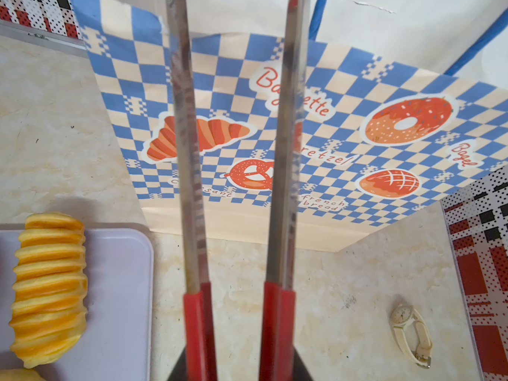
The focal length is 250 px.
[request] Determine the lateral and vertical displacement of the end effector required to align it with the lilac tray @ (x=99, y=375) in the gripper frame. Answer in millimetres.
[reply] Shift 145 millimetres left and 182 millimetres down.
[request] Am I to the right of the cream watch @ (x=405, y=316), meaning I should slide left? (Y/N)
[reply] N
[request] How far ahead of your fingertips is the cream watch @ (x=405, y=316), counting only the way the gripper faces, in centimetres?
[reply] 18 centimetres more.
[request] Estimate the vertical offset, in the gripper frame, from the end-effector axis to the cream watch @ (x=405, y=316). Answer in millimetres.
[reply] Move 191 millimetres down.
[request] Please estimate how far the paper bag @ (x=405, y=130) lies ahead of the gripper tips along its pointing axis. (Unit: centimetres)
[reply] Looks like 9 centimetres.
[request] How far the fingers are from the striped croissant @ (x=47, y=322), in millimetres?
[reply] approx 244 millimetres
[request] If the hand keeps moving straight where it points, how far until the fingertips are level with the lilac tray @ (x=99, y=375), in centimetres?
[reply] The lilac tray @ (x=99, y=375) is 10 centimetres ahead.
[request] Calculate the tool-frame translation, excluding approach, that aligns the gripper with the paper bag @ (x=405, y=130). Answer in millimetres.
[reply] Move the gripper 105 millimetres right and 58 millimetres up.
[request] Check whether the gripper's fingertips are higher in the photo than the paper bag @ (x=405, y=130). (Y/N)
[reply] N.
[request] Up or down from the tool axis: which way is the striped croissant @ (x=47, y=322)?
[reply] Shift down.
